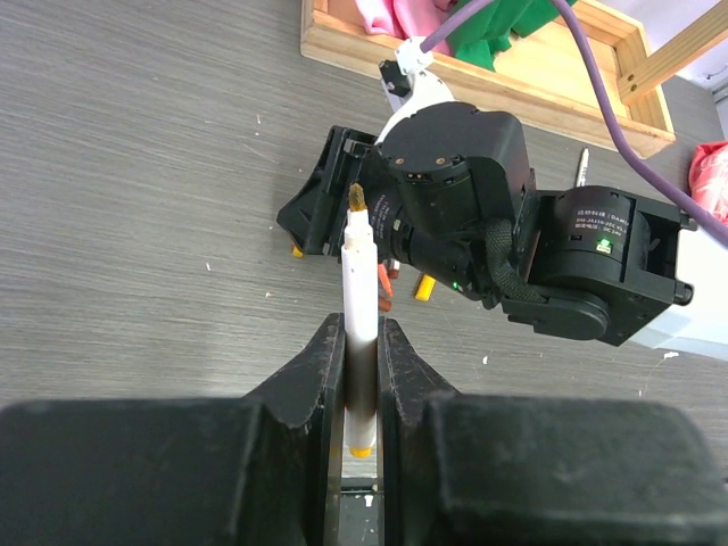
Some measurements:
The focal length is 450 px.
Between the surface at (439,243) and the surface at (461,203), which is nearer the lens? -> surface at (461,203)
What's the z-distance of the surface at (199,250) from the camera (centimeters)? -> 38.8
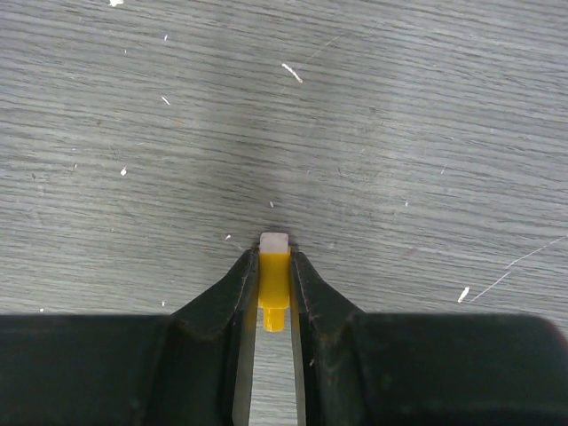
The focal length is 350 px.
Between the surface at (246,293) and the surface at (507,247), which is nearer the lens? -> surface at (246,293)
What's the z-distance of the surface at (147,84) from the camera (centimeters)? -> 13.0
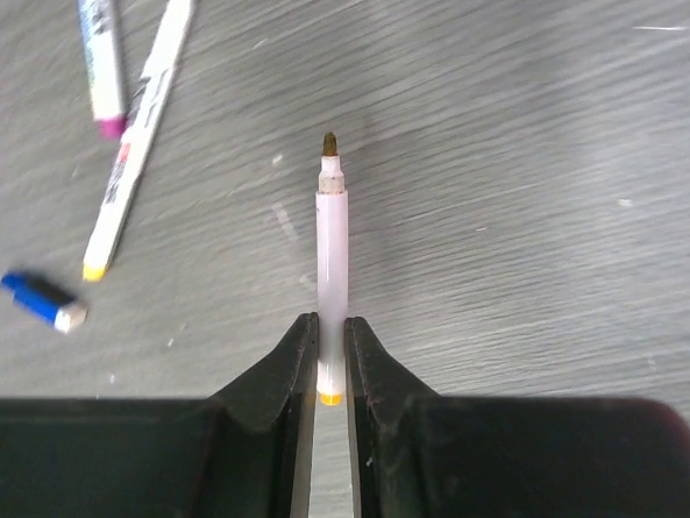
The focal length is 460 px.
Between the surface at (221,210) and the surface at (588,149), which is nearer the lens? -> surface at (588,149)
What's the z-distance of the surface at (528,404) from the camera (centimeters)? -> 3.4
